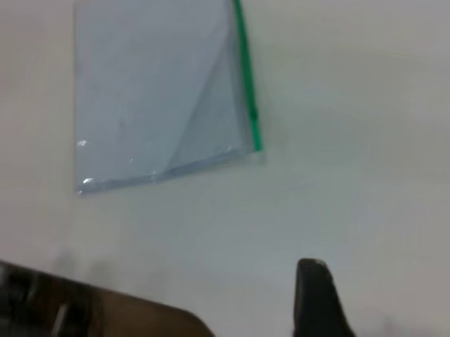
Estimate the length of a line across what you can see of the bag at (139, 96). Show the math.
Actual size ≈ 24.2 cm
Opposite edges: (74, 97), (254, 95)
Size in the image = sqrt((254 - 74)^2 + (97 - 95)^2) = 180 px
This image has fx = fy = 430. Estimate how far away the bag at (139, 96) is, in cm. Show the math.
Depth = focal length * actual size / size in the image = 430 * 24.2 / 180 = 57.8 cm
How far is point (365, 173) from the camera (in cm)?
45.7
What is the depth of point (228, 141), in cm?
50.2
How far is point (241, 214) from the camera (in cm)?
47.2
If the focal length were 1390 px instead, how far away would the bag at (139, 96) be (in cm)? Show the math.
Depth = focal length * actual size / size in the image = 1390 * 24.2 / 180 = 186.9 cm
